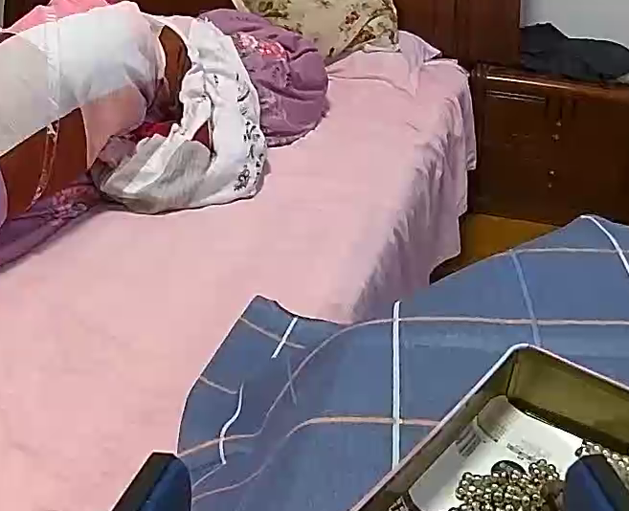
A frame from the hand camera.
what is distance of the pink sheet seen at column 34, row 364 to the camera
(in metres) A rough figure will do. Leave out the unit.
0.6
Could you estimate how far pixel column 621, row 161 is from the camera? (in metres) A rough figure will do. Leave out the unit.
1.5
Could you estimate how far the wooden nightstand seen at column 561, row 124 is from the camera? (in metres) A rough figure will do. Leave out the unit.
1.6
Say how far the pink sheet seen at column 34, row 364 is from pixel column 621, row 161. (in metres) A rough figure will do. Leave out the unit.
1.6
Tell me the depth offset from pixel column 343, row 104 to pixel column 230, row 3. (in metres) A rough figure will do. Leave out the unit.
0.5
